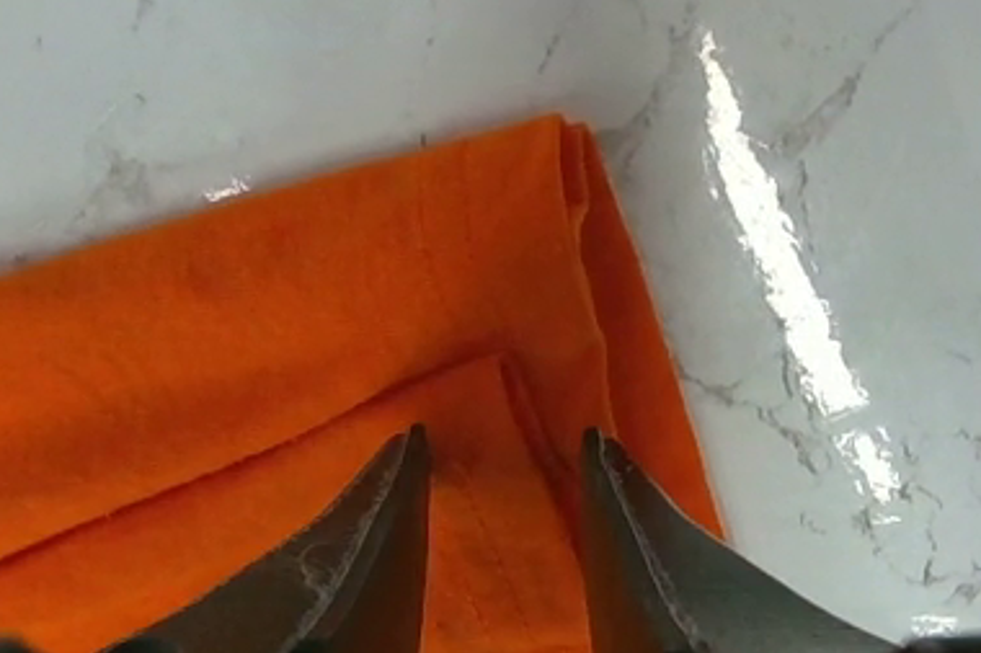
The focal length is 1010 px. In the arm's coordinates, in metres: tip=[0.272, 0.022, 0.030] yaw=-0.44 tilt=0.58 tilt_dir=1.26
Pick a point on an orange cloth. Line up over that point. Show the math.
Orange cloth: pixel (40, 452)
Going straight down, the gripper lands at: (509, 421)
Error right in the image ~ -0.080 m
Error up in the image ~ -0.007 m
Image right, in the arm's axes = (cos(yaw), sin(yaw)) = (cos(-0.44), sin(-0.44)) = (0.905, -0.426)
Image up, in the arm's axes = (-sin(yaw), cos(yaw)) = (0.426, 0.905)
Move = error right * image right + error up * image up = -0.080 * (0.905, -0.426) + (-0.007) * (0.426, 0.905) = (-0.075, 0.028) m
Goal = tip + move = (0.272, 0.022) + (-0.075, 0.028) = (0.197, 0.050) m
Distance to move = sqrt((-0.075)**2 + 0.028**2) = 0.080 m
Lined up to begin with (within 0.02 m)? 0.080 >= 0.02, so no
